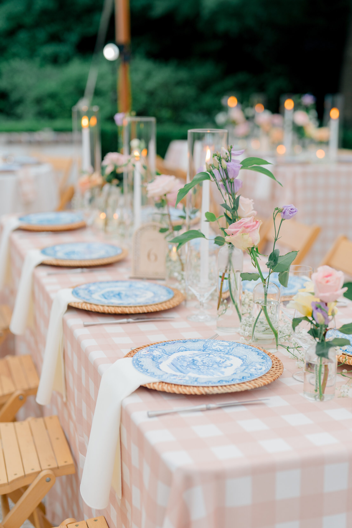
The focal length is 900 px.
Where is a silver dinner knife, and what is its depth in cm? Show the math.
Pixel: (203, 407)
Edges: (146, 413), (268, 398)
Span in the image = √((268 - 146)² + (413 - 398)²) = 123 px
True span ≈ 22.6 cm
Distance from the camera = focal length · true span / span in the image = 900 · 22.6 / 123 = 165.4 cm
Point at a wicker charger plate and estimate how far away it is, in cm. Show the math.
Pixel: (219, 388)
Edges: (143, 385), (279, 376)
Span in the image = √((279 - 143)² + (385 - 376)²) = 136 px
True span ≈ 25.9 cm
Distance from the camera = focal length · true span / span in the image = 900 · 25.9 / 136 = 171.4 cm
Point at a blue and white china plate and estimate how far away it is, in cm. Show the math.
Pixel: (201, 362)
Edges: (132, 361), (271, 363)
Span in the image = √((271 - 132)² + (363 - 361)²) = 139 px
True span ≈ 28.1 cm
Distance from the camera = focal length · true span / span in the image = 900 · 28.1 / 139 = 181.9 cm
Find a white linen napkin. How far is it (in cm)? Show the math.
Pixel: (108, 433)
Edges: (92, 507), (124, 357)
Span in the image = √((124 - 92)² + (507 - 357)²) = 153 px
True span ≈ 29.7 cm
Distance from the camera = focal length · true span / span in the image = 900 · 29.7 / 153 = 174.7 cm
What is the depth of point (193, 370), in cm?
176.2
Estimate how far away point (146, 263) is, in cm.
253.6
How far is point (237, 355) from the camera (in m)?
1.850
